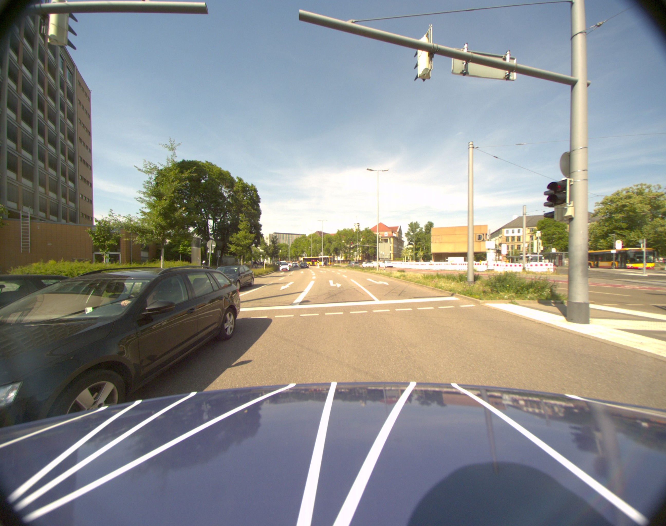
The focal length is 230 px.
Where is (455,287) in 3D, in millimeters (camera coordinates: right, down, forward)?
(6137, 1089, 11799)

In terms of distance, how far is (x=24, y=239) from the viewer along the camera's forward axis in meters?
20.8

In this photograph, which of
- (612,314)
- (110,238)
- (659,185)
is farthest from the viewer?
(659,185)

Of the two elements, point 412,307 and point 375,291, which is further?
point 375,291

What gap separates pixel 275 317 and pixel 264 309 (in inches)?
56.0

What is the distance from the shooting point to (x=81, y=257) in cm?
2298

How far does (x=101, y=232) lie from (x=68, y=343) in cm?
2461

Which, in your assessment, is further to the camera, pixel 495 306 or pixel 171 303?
pixel 495 306

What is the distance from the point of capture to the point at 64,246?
2230 centimetres

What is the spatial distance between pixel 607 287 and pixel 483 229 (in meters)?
31.0

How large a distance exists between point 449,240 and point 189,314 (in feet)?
152

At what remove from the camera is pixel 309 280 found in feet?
65.7

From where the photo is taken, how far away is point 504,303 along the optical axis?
7904mm

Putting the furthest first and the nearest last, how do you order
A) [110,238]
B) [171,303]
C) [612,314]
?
[110,238] → [612,314] → [171,303]

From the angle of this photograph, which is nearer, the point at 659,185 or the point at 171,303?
the point at 171,303

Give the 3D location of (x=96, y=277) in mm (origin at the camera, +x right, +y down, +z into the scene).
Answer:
(-18452, 897, 18128)

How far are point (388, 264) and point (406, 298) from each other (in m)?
41.0

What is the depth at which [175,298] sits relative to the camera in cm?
344

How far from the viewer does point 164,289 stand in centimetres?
318

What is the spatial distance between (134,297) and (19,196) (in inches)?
1788

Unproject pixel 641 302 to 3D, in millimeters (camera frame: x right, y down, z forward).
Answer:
(11405, 1354, 8677)

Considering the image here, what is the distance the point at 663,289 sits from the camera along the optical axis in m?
12.0

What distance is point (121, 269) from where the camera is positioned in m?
19.4
